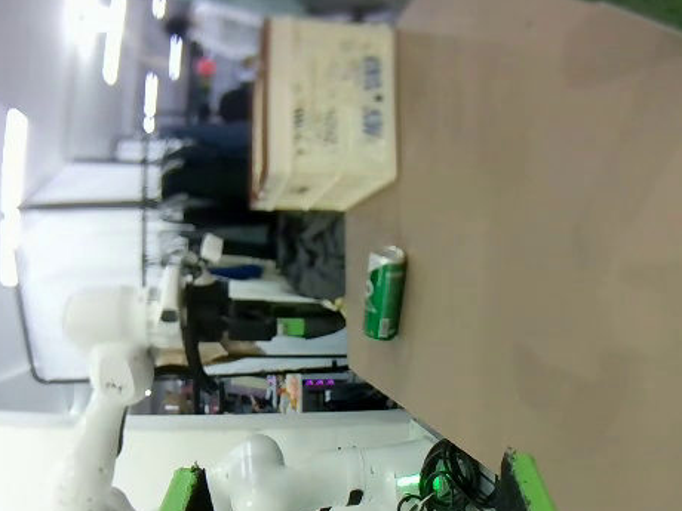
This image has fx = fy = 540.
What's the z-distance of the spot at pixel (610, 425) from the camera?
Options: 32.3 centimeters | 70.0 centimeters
32.3 centimeters
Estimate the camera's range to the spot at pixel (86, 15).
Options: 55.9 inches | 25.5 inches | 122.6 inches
122.6 inches
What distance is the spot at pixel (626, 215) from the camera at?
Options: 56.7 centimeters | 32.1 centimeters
32.1 centimeters
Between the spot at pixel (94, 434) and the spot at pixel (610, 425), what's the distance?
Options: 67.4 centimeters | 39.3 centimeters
67.4 centimeters
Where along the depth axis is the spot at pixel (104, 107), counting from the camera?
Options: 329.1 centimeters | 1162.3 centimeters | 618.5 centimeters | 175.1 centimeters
329.1 centimeters
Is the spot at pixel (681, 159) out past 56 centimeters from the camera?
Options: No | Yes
No
